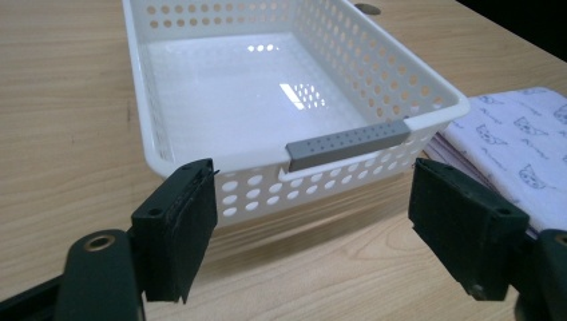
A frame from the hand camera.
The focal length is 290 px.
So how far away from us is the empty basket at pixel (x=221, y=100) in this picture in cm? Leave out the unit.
29.0
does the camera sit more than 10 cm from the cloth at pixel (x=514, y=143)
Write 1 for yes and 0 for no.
1
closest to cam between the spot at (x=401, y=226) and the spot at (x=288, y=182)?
spot at (x=288, y=182)
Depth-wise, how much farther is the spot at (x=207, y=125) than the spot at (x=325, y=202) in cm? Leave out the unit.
3.8
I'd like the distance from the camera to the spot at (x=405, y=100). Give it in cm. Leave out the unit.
24.5
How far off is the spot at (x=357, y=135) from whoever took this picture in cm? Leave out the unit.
16.0
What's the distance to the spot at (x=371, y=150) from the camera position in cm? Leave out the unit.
16.9
